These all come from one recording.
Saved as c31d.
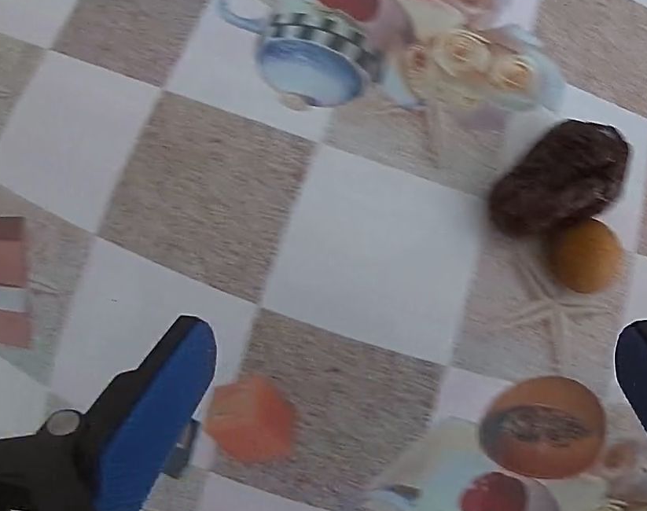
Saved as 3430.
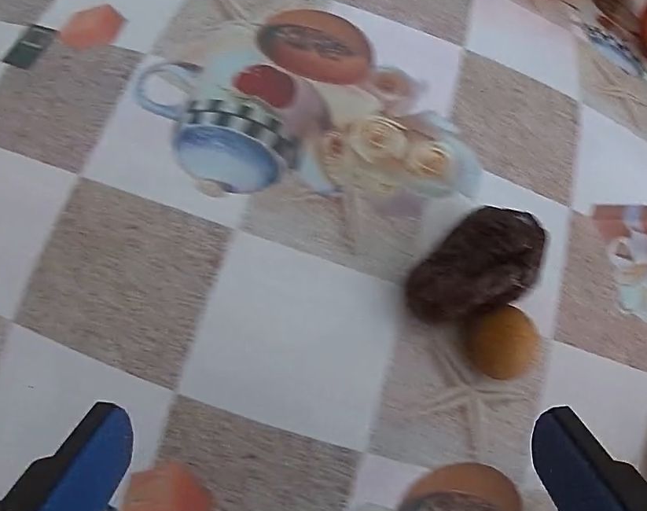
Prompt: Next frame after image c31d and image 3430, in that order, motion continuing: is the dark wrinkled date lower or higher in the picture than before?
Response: lower

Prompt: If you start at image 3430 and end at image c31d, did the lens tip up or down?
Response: down

